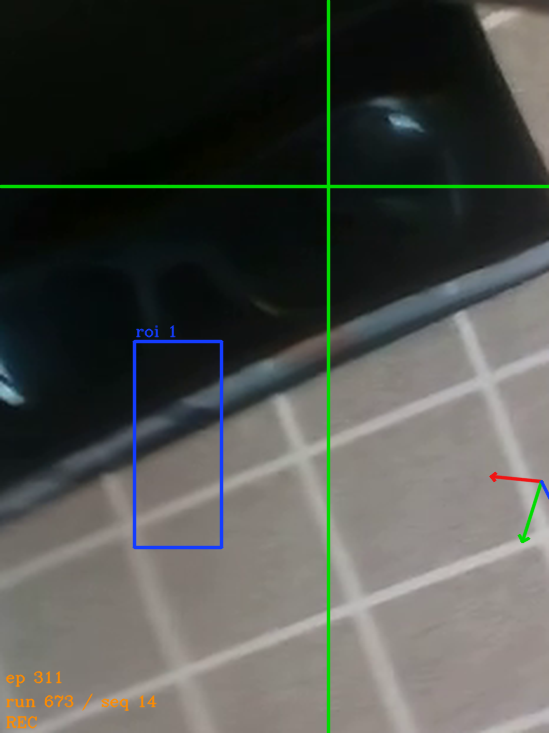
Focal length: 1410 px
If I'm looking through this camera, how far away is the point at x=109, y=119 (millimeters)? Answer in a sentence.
From the viewpoint of this photo, the point at x=109, y=119 is 318 millimetres away.

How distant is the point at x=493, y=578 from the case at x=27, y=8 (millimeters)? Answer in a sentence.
The distance from the case at x=27, y=8 to the point at x=493, y=578 is 169 millimetres.

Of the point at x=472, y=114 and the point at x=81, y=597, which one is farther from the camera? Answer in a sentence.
Given the point at x=81, y=597 and the point at x=472, y=114, the farther one from the lens is the point at x=81, y=597.

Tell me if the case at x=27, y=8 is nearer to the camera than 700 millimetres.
Yes

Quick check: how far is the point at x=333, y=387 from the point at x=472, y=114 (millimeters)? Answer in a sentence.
Between the point at x=333, y=387 and the point at x=472, y=114, the distance is 76 millimetres.

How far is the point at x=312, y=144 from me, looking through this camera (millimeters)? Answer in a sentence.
Relative to the camera, the point at x=312, y=144 sits at a depth of 310 millimetres.

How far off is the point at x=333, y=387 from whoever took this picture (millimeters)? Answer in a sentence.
Measured from the camera, the point at x=333, y=387 is 345 millimetres away.

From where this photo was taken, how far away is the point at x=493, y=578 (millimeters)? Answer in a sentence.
The range from the camera to the point at x=493, y=578 is 334 millimetres.

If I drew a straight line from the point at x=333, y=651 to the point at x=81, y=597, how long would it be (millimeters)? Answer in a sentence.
The direct distance between the point at x=333, y=651 and the point at x=81, y=597 works out to 65 millimetres.

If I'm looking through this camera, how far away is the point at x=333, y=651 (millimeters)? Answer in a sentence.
Relative to the camera, the point at x=333, y=651 sits at a depth of 341 millimetres.

